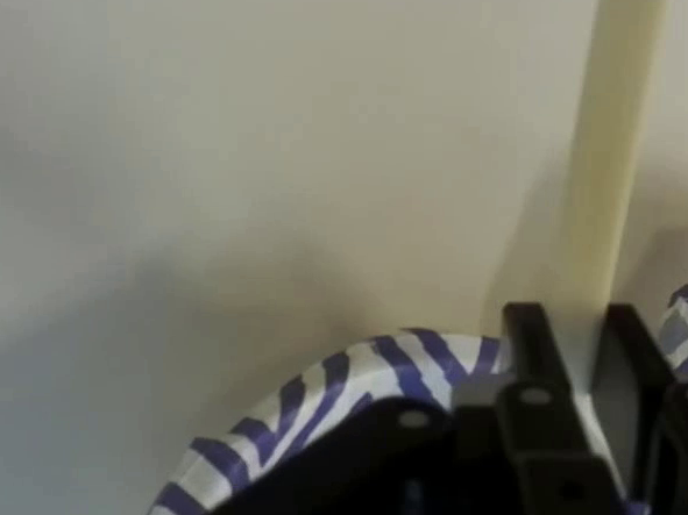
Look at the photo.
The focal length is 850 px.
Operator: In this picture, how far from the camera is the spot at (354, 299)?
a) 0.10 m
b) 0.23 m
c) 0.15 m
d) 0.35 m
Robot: b
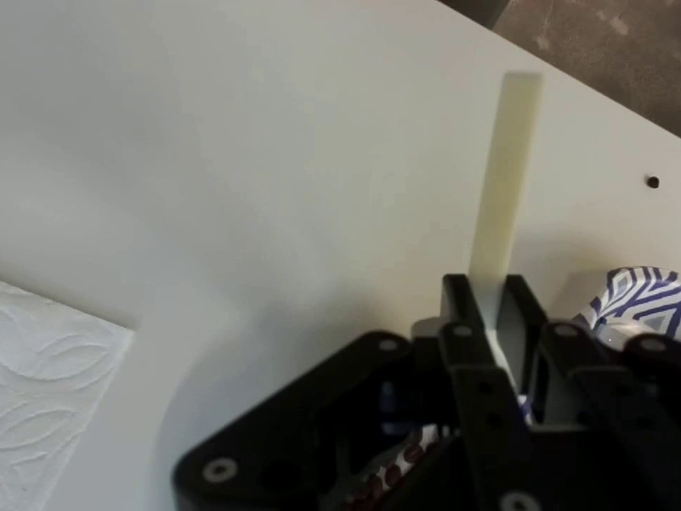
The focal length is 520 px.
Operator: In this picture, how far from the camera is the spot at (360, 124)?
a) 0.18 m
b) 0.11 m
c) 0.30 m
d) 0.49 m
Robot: c
